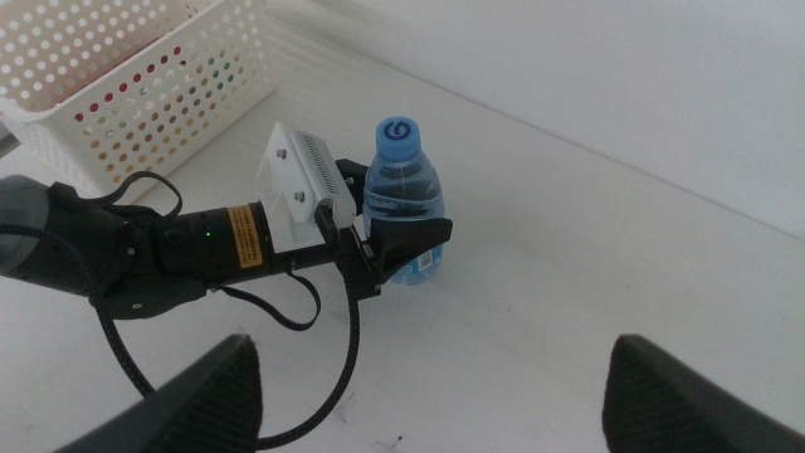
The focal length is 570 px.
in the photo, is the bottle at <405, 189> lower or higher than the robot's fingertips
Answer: higher
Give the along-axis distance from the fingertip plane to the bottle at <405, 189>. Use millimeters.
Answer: approximately 285 millimeters
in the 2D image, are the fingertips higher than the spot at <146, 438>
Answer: yes
